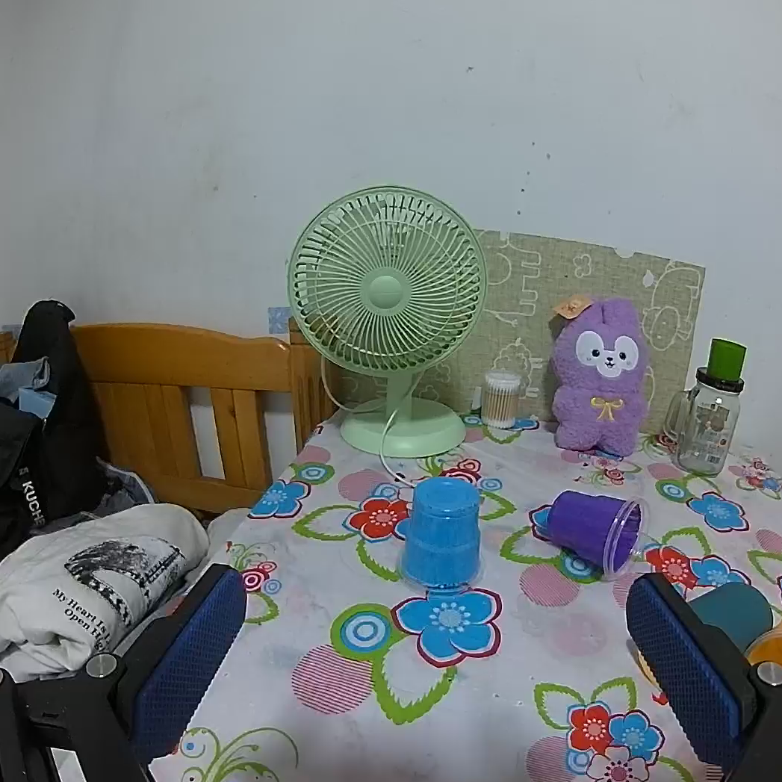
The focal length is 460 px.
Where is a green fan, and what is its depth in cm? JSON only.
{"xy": [388, 320], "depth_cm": 47.3}
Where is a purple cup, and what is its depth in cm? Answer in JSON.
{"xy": [594, 530], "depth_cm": 37.2}
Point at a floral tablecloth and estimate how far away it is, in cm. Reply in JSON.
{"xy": [429, 700], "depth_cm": 27.0}
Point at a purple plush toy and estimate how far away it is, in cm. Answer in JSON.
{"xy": [601, 379], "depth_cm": 58.9}
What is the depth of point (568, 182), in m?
0.573
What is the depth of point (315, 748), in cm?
22.8
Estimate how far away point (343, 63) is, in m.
0.520
